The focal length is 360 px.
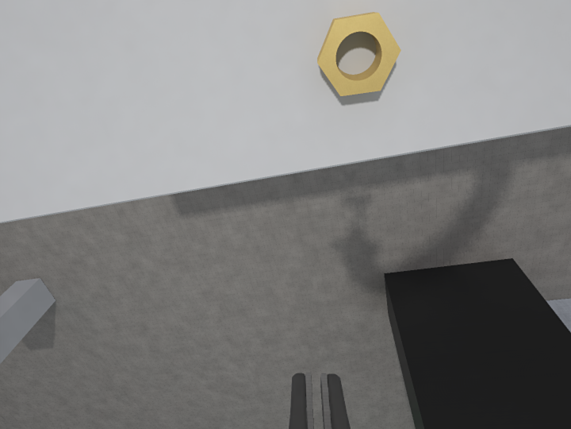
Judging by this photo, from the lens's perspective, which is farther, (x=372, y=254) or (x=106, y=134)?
(x=372, y=254)

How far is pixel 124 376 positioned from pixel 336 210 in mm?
1513

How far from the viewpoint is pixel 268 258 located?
147.3 centimetres

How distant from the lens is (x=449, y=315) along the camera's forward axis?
1.218m

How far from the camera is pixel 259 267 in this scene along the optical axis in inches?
59.04

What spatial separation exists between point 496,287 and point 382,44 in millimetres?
1344

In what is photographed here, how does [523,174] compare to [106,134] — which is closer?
[106,134]

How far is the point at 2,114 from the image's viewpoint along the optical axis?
244 millimetres

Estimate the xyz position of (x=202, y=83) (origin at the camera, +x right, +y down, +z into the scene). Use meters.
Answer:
(-0.052, -0.082, 0.225)

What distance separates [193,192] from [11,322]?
0.930m

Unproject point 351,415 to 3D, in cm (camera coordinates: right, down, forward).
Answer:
(36.6, 111.0, 198.2)

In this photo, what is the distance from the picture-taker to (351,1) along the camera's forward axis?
198 millimetres

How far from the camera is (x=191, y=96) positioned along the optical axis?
0.230 meters

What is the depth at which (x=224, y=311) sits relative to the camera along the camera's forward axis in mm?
1642

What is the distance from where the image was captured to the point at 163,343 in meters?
1.785

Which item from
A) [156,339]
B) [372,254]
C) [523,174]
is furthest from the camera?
[156,339]

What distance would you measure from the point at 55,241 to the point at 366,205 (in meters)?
1.288
